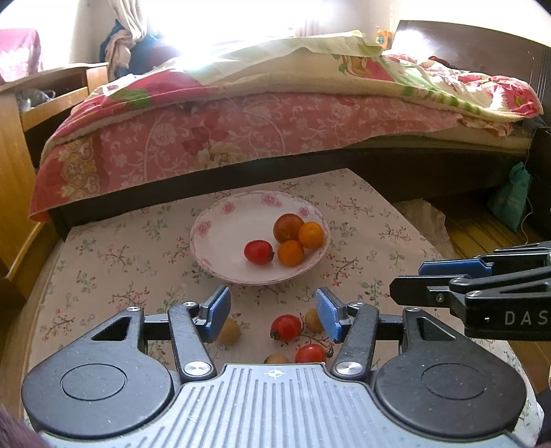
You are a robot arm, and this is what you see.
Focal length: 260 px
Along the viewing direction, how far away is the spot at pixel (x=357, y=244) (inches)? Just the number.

14

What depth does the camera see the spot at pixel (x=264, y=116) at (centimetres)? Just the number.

41

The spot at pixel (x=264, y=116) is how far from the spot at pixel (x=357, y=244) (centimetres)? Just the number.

26

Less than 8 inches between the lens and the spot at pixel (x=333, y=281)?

No

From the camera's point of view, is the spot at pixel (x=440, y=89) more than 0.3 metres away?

Yes

